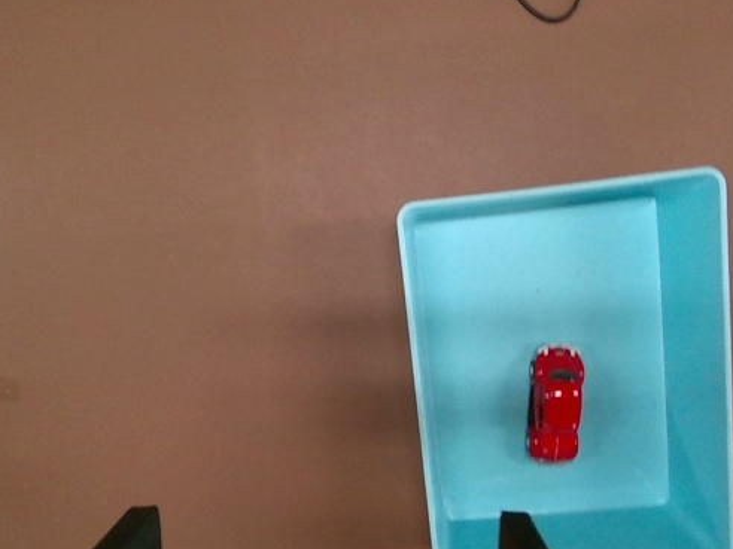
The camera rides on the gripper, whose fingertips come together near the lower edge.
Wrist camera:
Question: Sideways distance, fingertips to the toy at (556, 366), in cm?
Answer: It comes to 17.7 cm right.

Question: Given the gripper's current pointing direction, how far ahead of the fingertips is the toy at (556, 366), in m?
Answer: About 0.346 m along the axis.

